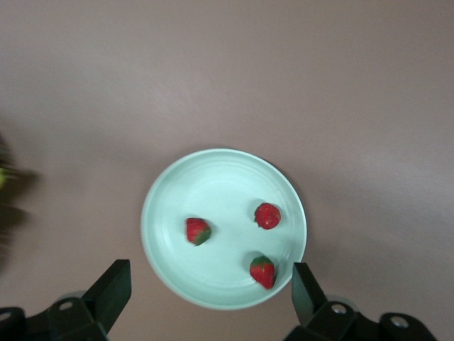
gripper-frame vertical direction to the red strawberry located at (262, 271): down
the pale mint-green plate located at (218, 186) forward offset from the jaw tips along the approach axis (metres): 0.187
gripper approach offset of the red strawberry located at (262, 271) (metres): 0.162
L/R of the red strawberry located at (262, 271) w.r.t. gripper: right
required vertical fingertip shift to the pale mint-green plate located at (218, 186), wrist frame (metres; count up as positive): 0.030
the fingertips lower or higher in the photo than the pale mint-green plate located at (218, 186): lower
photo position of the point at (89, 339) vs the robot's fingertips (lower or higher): lower
